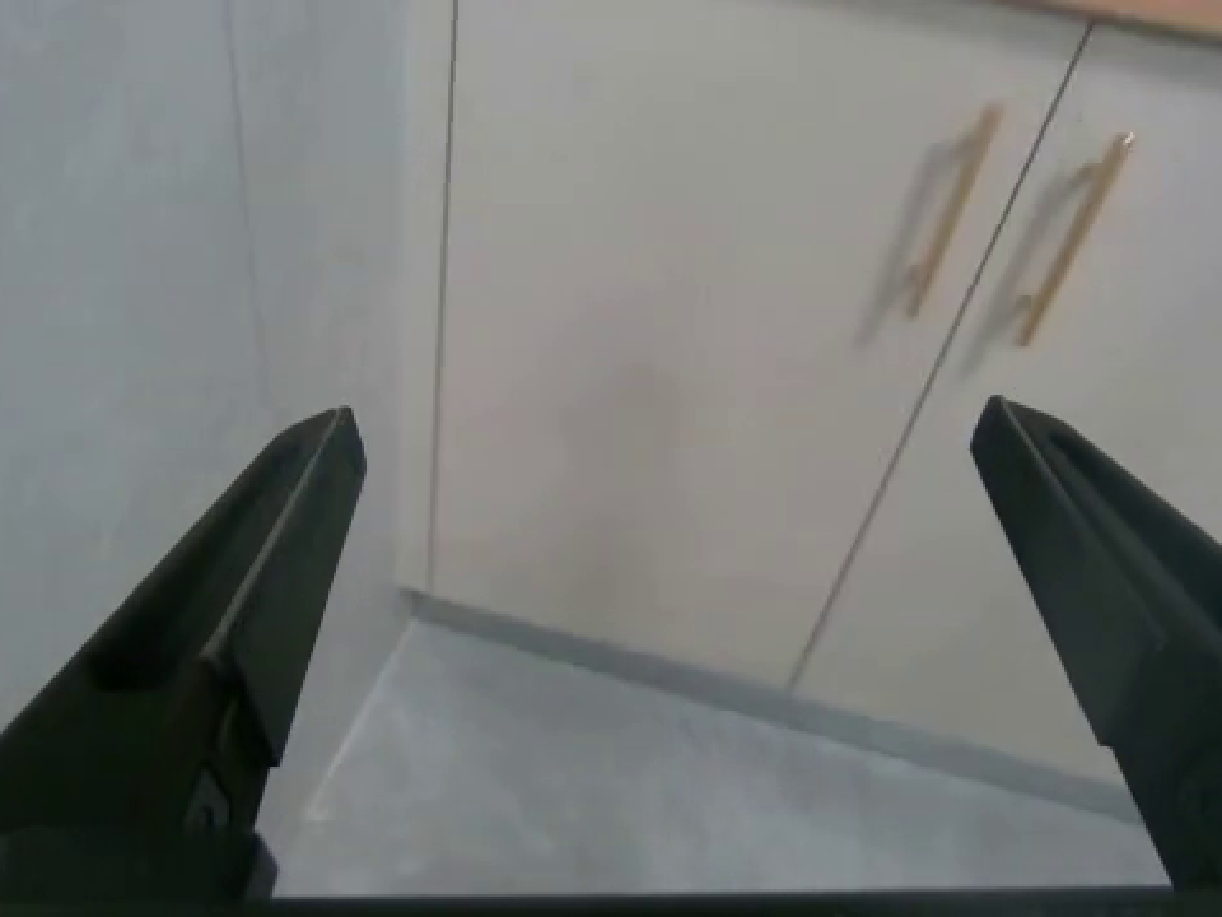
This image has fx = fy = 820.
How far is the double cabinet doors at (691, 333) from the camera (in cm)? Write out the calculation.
Real size ~ 40.4 cm
Opposite edges: (447, 320), (940, 348)
Apparent size = sqrt((940 - 447)**2 + (348 - 320)**2) = 494 px
Distance = focal length * real size / apparent size = 820 * 40.4 / 494 = 67.1 cm
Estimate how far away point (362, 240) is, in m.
0.595
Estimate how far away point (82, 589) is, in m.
0.397
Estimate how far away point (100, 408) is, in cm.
37.8
